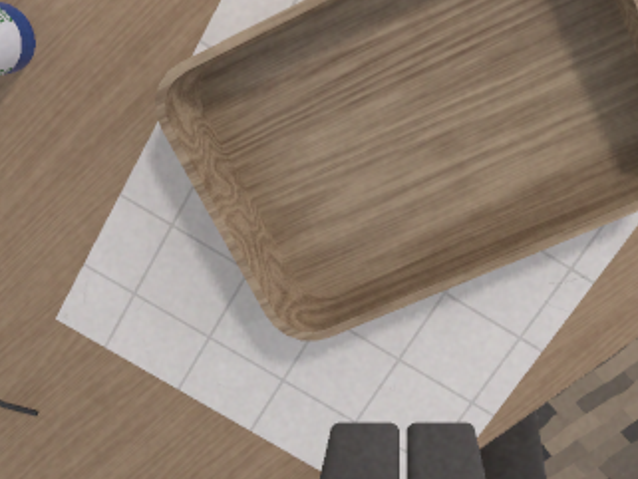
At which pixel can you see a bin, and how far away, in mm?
(436, 114), 433 mm

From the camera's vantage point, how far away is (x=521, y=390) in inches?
19.29

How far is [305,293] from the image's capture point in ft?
1.592

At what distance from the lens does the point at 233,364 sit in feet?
1.724

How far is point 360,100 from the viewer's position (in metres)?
0.440

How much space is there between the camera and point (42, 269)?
52.9 centimetres

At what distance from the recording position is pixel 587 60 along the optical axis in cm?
40.4
